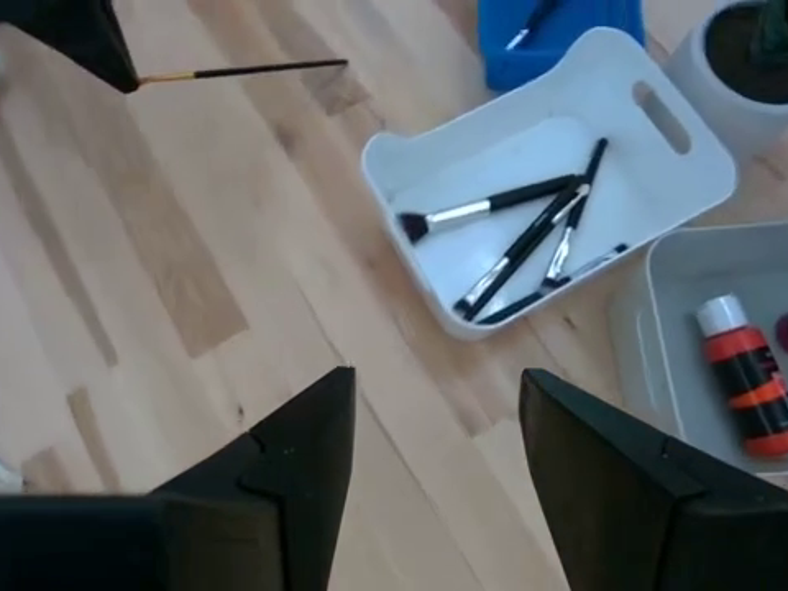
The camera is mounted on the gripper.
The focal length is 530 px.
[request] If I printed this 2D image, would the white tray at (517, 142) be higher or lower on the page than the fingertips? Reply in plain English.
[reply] In the 2D image, the white tray at (517, 142) appears higher than the fingertips.
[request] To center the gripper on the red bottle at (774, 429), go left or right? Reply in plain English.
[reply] For alignment with the red bottle at (774, 429), the direction of travel is right.
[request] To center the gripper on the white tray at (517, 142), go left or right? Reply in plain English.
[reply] For alignment with the white tray at (517, 142), the direction of travel is right.
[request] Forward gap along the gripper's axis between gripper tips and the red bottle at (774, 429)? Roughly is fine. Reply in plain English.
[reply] The forward distance from the fingertips along the gripper's axis to the red bottle at (774, 429) is 0.17 m.
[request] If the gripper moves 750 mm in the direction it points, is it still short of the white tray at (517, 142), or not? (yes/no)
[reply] no
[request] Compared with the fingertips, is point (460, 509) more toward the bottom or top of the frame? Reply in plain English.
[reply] Point (460, 509) is closer to the bottom edge than the fingertips.
